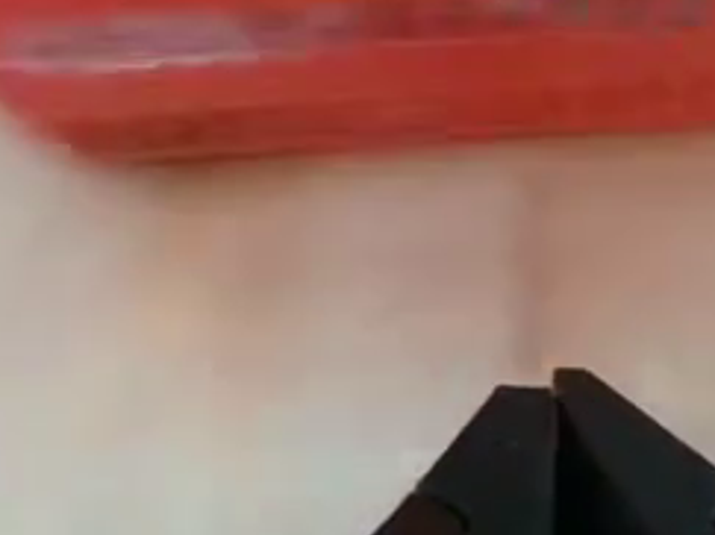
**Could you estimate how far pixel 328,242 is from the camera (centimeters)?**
13.0

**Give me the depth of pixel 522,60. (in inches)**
4.4

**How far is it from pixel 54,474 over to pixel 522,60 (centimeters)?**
7.5

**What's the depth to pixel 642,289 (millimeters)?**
121

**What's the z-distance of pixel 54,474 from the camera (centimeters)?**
12.0

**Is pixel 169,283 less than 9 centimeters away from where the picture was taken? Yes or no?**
no

